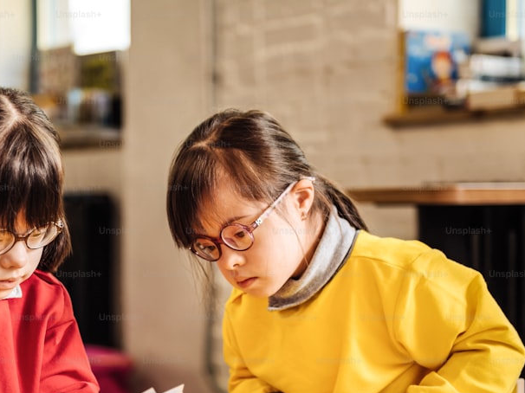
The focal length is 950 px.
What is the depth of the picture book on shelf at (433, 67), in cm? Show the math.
Edge pixels: (404, 50), (470, 50)
Physical size ≈ 21.6 cm
Size in the image = 470 − 404 = 66 px
Depth = focal length × physical size / size in the image = 950 × 21.6 / 66 = 310.9 cm
